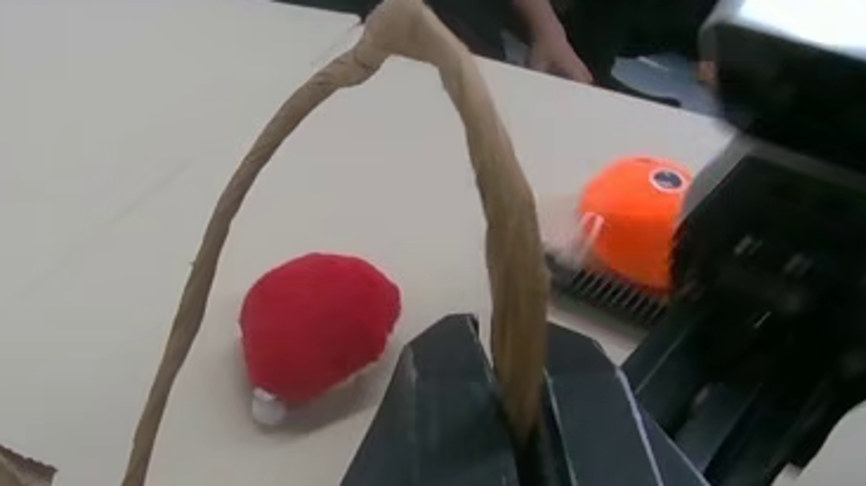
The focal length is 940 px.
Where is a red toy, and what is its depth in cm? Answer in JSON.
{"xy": [319, 317], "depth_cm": 35.9}
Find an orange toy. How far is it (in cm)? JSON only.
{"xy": [633, 199], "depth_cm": 44.8}
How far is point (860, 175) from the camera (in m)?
0.17
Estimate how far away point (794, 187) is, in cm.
17.3
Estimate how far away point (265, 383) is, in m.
0.35
